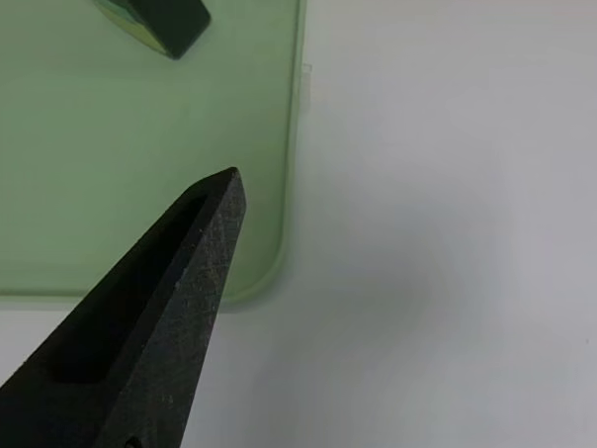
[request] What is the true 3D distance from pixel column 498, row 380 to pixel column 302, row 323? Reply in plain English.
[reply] The estimated distance from pixel column 302, row 323 to pixel column 498, row 380 is 10 cm.
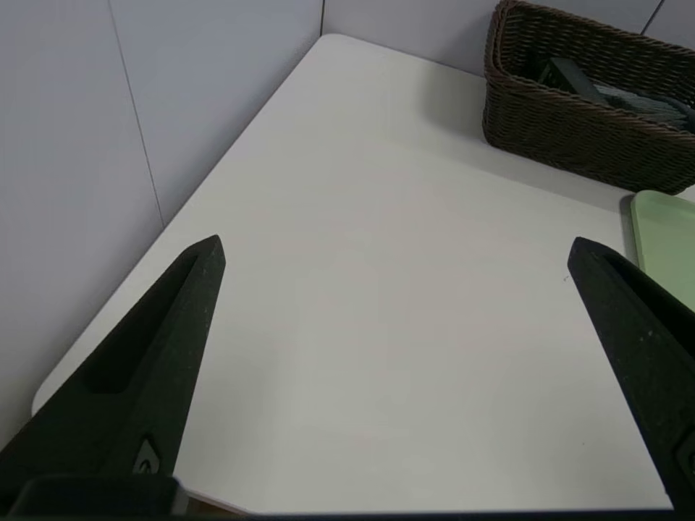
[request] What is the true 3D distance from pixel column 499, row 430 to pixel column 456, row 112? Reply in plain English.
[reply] The estimated distance from pixel column 456, row 112 to pixel column 499, row 430 is 40 cm.
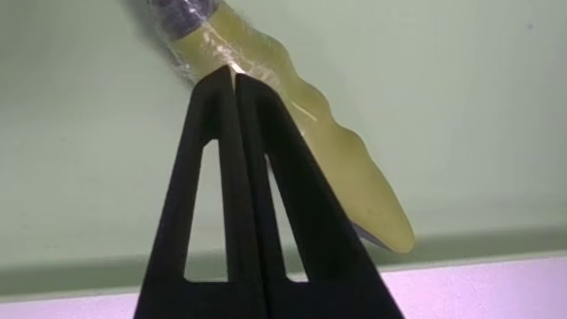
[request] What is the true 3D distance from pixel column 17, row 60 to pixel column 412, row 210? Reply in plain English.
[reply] The estimated distance from pixel column 412, row 210 to pixel column 17, row 60 is 16 cm.
